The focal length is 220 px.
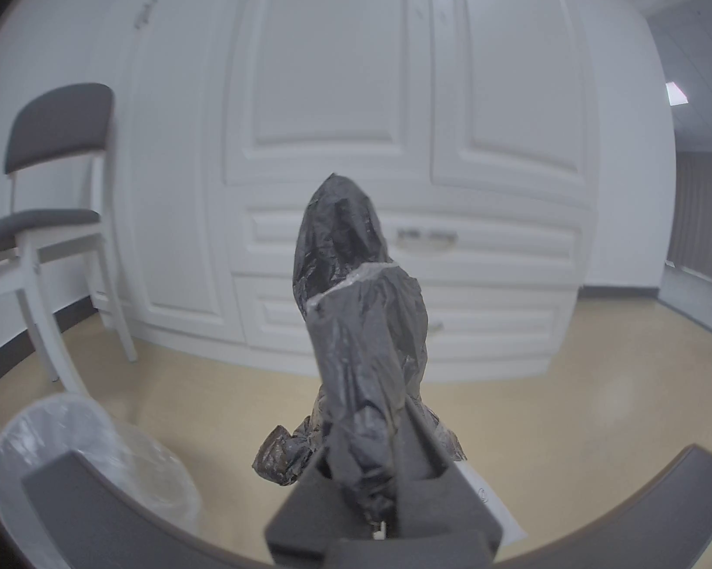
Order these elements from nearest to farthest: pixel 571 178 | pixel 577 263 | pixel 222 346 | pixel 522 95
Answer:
pixel 522 95 < pixel 571 178 < pixel 577 263 < pixel 222 346

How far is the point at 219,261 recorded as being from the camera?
0.458 metres

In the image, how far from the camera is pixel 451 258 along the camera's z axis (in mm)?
398

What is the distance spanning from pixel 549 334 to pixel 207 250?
0.829m

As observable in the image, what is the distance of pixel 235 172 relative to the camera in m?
0.390

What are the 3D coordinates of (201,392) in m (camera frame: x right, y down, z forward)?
(-0.378, 0.262, 0.463)

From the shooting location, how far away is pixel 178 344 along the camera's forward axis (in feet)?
1.899

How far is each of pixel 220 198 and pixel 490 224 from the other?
536mm

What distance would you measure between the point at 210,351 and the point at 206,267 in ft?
0.836

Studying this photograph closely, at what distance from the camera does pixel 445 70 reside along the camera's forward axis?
0.287m

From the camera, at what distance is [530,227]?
358 millimetres

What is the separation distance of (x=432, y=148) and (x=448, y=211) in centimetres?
11.6

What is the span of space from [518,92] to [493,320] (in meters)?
0.476

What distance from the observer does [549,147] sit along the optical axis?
304 millimetres

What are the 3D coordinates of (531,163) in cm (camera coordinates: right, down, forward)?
(33.5, -23.4, 32.2)

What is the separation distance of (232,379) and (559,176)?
88.5 cm

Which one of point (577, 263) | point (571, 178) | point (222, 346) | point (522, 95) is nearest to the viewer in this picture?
point (522, 95)

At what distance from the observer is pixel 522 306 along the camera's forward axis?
0.418 meters

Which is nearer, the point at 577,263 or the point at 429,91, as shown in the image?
the point at 429,91

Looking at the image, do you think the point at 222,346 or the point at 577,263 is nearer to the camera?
the point at 577,263

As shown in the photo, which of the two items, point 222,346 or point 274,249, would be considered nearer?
point 274,249

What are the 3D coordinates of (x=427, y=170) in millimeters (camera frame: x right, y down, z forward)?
(123, -201, 355)

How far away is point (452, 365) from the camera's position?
489 mm
